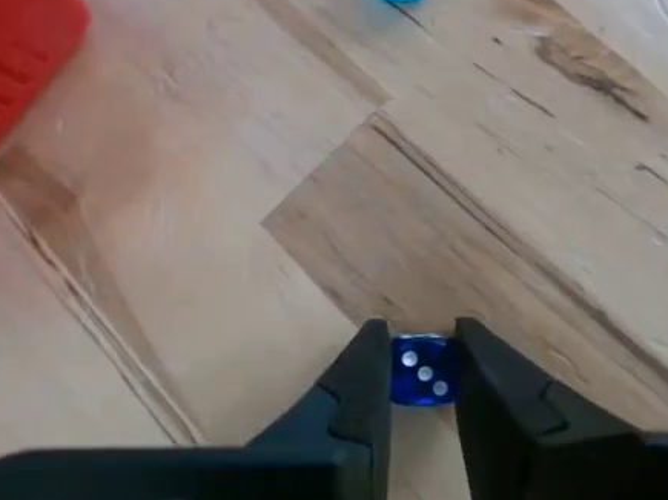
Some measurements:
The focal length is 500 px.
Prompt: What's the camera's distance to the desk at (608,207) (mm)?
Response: Close to 104 millimeters.

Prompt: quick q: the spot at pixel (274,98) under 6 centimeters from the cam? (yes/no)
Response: no

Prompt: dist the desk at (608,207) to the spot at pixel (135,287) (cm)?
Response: Best guess: 11.1 centimeters.

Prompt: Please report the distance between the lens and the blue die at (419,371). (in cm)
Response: Looks like 10.2 centimeters.

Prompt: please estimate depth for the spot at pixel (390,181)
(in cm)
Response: It's 11.4 centimeters away.

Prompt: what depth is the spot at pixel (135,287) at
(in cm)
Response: I'd say 12.4 centimeters.

